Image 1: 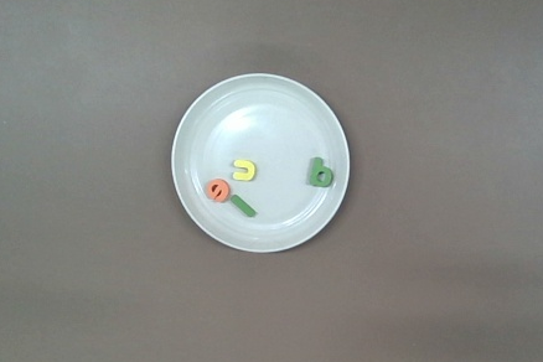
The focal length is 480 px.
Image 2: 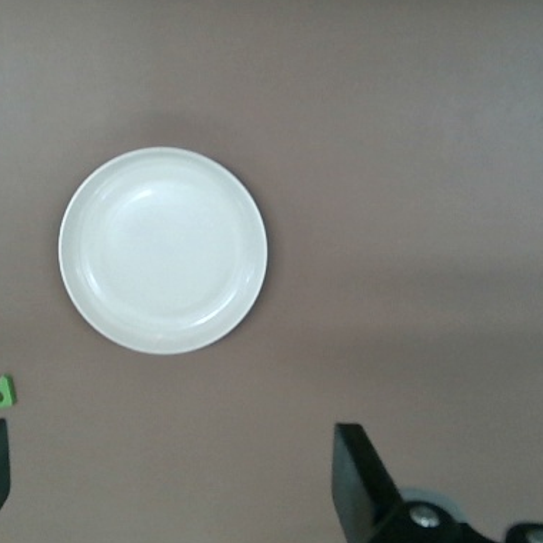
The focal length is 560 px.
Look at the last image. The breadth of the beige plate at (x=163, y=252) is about 20.0 centimetres.
